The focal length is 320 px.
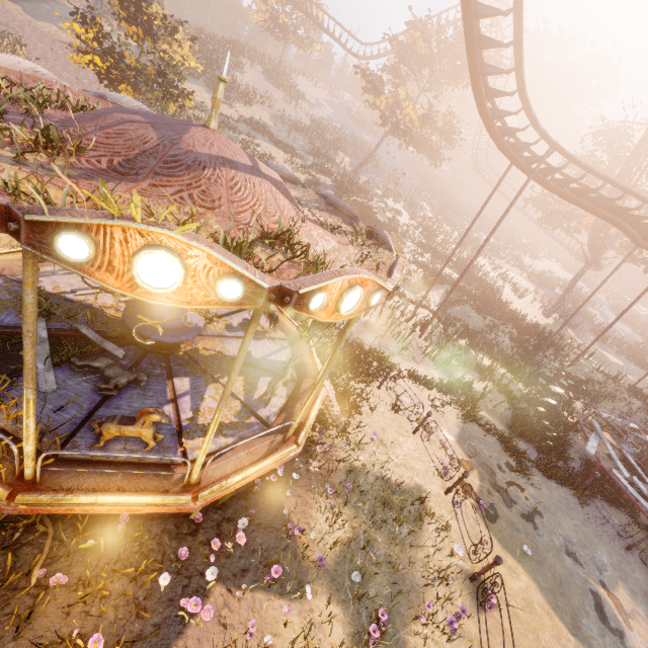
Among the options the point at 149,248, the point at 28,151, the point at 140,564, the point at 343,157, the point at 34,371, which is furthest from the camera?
the point at 343,157

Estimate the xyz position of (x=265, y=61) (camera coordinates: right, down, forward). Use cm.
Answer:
(-853, -3849, 4747)

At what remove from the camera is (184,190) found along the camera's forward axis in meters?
4.14

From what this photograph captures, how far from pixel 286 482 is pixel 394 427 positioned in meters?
4.12

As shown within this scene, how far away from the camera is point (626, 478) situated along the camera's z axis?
12.1 metres

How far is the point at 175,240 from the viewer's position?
2.52m

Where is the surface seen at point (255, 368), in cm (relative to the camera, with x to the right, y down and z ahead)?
(-164, 106, 777)

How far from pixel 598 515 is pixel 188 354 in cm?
1412

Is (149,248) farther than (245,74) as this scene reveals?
No

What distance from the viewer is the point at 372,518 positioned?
7.39m

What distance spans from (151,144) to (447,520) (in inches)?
372

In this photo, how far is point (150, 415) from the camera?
14.8ft

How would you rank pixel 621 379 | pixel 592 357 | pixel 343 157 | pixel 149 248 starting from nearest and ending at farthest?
pixel 149 248, pixel 621 379, pixel 592 357, pixel 343 157

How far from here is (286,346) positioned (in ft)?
29.4

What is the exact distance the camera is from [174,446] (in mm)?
5293

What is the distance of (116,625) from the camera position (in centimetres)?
411

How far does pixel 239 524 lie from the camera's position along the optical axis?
5.88 m

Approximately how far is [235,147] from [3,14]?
3428cm

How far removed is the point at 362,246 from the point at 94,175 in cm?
411

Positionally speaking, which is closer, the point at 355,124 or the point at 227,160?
the point at 227,160

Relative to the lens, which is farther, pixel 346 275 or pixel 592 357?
pixel 592 357

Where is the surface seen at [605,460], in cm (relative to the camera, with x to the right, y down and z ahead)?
(1271, 614, 1460)

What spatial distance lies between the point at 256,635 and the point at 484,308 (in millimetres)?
23602
